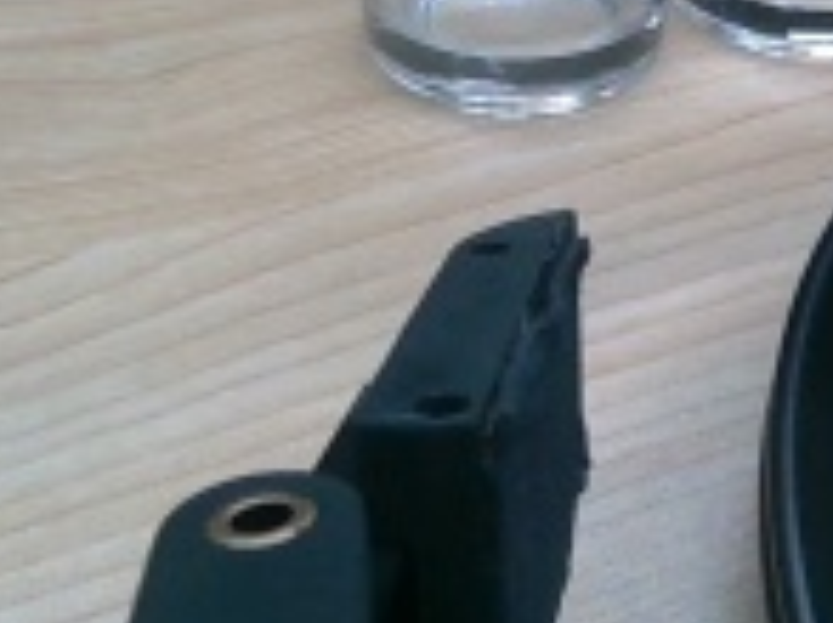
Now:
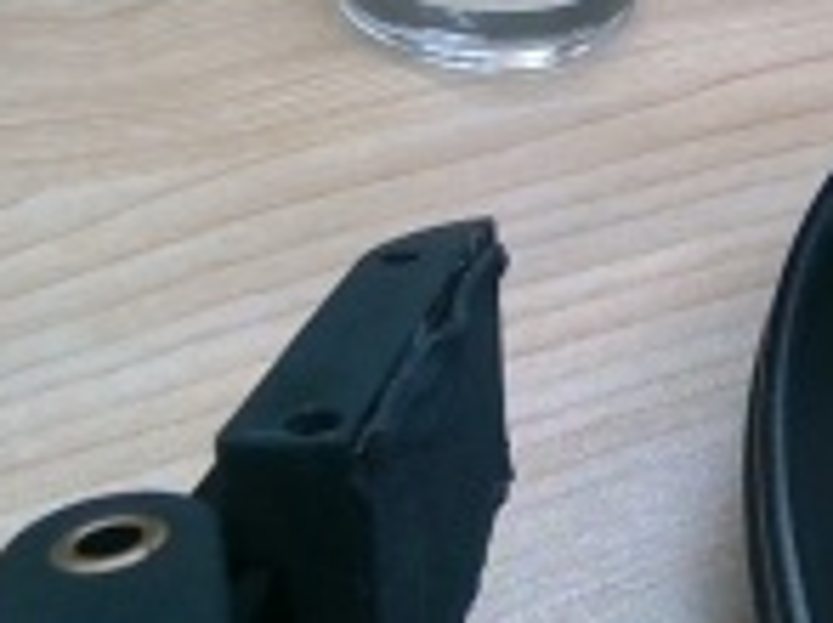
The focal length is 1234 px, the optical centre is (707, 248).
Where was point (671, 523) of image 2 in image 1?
[697, 552]
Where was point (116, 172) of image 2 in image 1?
[159, 226]
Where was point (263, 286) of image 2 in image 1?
[300, 330]
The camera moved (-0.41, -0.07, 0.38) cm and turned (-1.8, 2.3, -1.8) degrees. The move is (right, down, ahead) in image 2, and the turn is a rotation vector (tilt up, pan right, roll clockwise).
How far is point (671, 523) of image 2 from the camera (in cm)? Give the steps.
Match in image 1: (697, 552)
Lens distortion: small
With the camera's turn undone = (697, 552) rotated by (1.8, -2.3, 1.8) degrees = (639, 510)
Disparity in x = 639 - 671 = -32 px
Pixels from centre = 639 - 707 = -68 px
Depth = (focal length * move right - pixels from centre * move ahead) / disparity = (1234 * (-0.41) - (-68) * 0.38) / (-32) = (-505.94 - (-25.84)) / (-32) = -480.1 / (-32) = 15.0 cm
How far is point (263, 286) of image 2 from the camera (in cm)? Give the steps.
Match in image 1: (300, 330)
Lens distortion: small
With the camera's turn undone = (300, 330) rotated by (1.8, -2.3, 1.8) degrees = (243, 278)
Disparity in x = 243 - 263 = -20 px
Pixels from centre = 243 - 707 = -464 px
Depth = (focal length * move right - pixels from centre * move ahead) / disparity = (1234 * (-0.41) - (-464) * 0.38) / (-20) = (-505.94 - (-176.32)) / (-20) = -329.62 / (-20) = 16.5 cm
